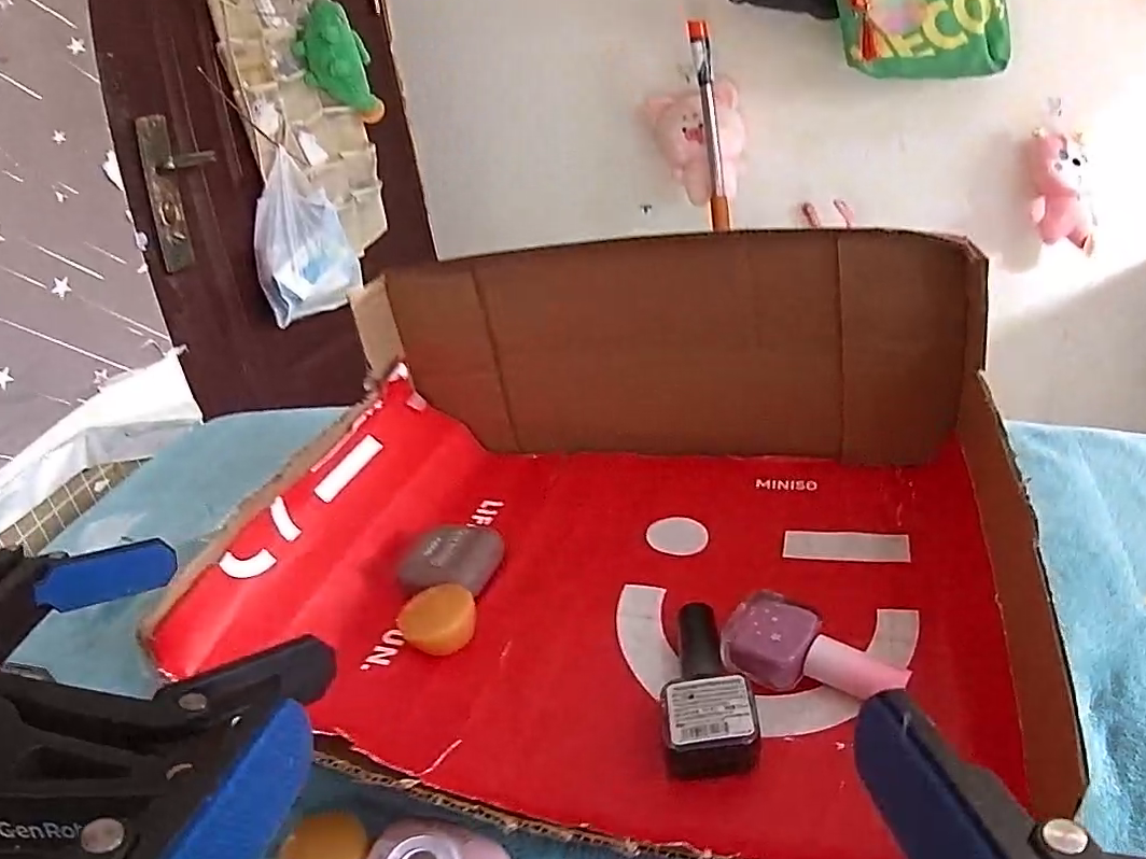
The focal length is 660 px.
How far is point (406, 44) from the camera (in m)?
1.209
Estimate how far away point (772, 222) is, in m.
1.232
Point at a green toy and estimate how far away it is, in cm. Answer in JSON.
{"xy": [330, 48], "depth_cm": 92.6}
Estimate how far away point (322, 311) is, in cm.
116.6
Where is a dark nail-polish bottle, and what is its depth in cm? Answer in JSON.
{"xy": [713, 734], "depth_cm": 21.5}
